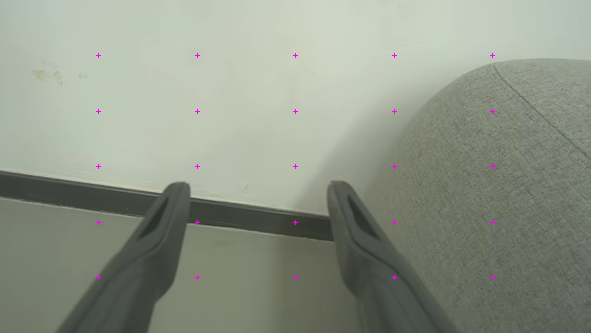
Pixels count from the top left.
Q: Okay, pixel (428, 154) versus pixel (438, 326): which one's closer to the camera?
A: It looks like pixel (438, 326) is nearer.
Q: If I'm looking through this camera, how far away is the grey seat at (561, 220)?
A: About 165 millimeters from the camera.
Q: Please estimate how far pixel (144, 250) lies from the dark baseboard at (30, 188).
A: ~485 millimeters
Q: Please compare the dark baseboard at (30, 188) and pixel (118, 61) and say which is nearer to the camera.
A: The nearer one is pixel (118, 61).
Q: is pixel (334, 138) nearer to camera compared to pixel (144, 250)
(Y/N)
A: N.
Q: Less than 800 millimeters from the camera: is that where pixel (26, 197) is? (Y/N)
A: Y.
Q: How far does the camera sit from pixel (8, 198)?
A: Its depth is about 446 millimeters.
